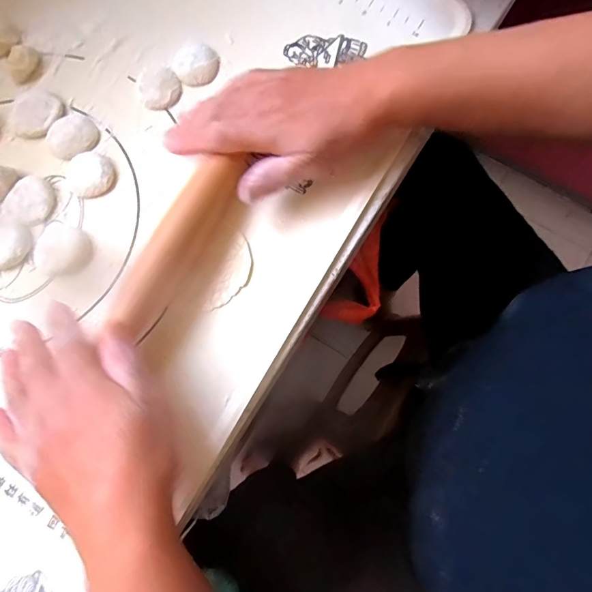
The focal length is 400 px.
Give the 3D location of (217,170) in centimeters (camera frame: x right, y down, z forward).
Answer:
(-5.7, -9.0, 28.6)

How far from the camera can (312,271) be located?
0.978ft

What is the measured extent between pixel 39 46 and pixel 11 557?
1.322ft

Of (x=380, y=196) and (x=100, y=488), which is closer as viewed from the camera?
(x=100, y=488)

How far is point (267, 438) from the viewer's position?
1053mm

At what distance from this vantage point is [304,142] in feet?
0.87

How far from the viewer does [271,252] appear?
0.981ft

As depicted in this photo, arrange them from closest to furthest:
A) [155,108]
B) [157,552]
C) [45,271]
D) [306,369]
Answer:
1. [157,552]
2. [45,271]
3. [155,108]
4. [306,369]

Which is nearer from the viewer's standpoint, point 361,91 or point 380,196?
point 361,91

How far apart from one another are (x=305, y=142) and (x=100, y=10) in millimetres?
251

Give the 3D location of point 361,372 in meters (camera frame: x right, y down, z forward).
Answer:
(0.138, 0.163, 0.840)

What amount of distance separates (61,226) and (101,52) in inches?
6.29

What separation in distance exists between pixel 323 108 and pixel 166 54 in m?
0.17

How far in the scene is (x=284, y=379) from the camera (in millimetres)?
1090

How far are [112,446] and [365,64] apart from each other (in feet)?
0.91

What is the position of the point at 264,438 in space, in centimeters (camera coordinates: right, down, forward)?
(-8.4, 37.8, 105.2)

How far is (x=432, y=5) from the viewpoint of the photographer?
343mm

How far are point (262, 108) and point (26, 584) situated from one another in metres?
0.35

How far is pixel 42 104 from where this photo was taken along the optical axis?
32.8cm

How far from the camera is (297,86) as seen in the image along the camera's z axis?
27.2cm

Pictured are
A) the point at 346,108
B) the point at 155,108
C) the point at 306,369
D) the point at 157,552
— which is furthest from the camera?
the point at 306,369

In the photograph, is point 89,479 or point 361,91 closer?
point 89,479

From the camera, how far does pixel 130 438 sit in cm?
20.7
